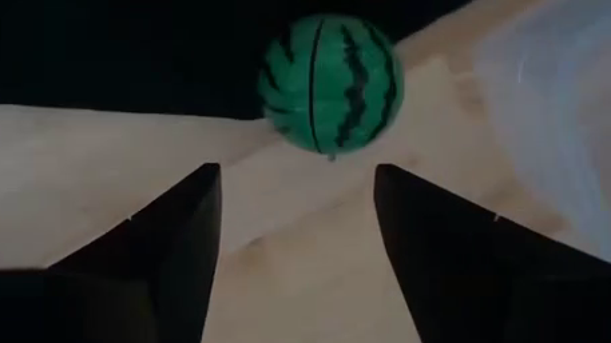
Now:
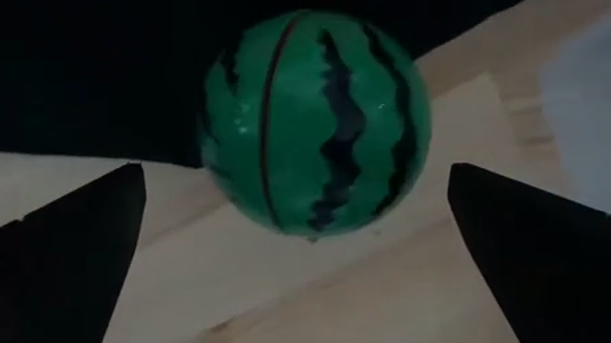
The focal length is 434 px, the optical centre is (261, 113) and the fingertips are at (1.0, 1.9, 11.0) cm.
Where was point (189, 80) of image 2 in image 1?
[247, 60]
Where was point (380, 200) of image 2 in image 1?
[377, 124]
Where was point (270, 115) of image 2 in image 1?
[315, 76]
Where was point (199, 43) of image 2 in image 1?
[256, 35]
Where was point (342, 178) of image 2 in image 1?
[356, 109]
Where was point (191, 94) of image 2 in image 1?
[252, 69]
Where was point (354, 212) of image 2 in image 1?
[362, 132]
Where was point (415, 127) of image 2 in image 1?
[395, 82]
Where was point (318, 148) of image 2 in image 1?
[342, 92]
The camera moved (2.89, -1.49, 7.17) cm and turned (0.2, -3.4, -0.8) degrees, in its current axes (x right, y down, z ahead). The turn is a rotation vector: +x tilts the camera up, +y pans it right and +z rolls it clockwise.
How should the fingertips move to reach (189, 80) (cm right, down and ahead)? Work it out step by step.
Match in image 1: (247, 60)
Lens distortion: small
With the camera's turn undone = (247, 60) rotated by (-0.2, 3.4, 0.8) degrees = (273, 62)
Disparity in x = 273 - 189 = 84 px
Pixels from centre = 273 - 261 = 12 px
Depth = (focal length * move right - pixels from centre * move ahead) / disparity = (434 * 2.89 - 12 * 7.17) / 84 = (1254.26 - 86.04) / 84 = 1168.22 / 84 = 13.9 cm
Right of the camera = (x - centre x) * depth / focal length = (189 - 261) * 13.9 / 434 = -2.3 cm
Down from the camera = (y - centre y) * depth / focal length = (80 - 113) * 13.9 / 434 = -1.1 cm
From the fingertips = (right, down, depth) - fingertips = (-2.3, -1.1, 13.9) - (1.0, 1.9, 11.0) = (-3.3, -3.0, 2.9) cm
Between the fingers? no
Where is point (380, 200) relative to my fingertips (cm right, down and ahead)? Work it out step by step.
Match in image 1: (377, 124)
Lens distortion: small
With the camera's turn undone = (377, 124) rotated by (-0.2, 3.4, 0.8) degrees = (405, 128)
Disparity in y = 128 - 200 = -72 px
Pixels from centre = 128 - 113 = 15 px
Depth = (focal length * move down - pixels from centre * move ahead) / disparity = (434 * (-1.49) - 15 * 7.17) / (-72) = (-646.66 - 107.55) / (-72) = -754.21 / (-72) = 10.5 cm
Right of the camera = (x - centre x) * depth / focal length = (380 - 261) * 10.5 / 434 = 2.9 cm
Down from the camera = (y - centre y) * depth / focal length = (200 - 113) * 10.5 / 434 = 2.1 cm
From the fingertips = (right, down, depth) - fingertips = (2.9, 2.1, 10.5) - (1.0, 1.9, 11.0) = (1.9, 0.2, -0.5) cm
Between the fingers? yes
